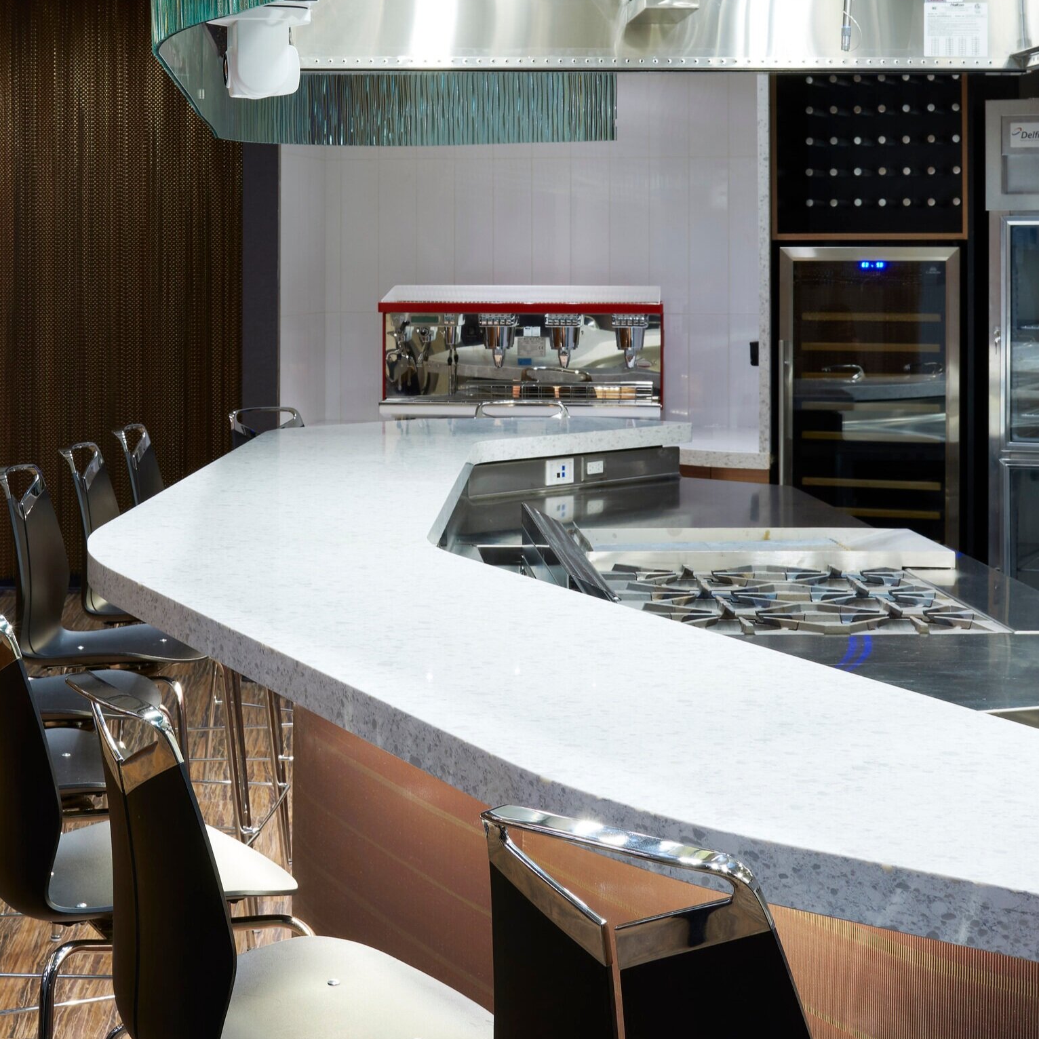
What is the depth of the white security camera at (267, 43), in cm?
277.7
